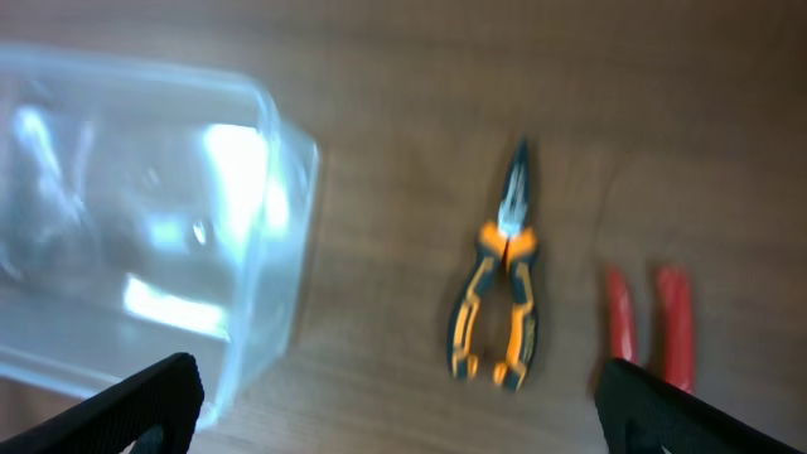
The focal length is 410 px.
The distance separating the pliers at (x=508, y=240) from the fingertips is two hundred seven millimetres.
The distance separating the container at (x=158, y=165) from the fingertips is three hundred thirty-four millimetres.
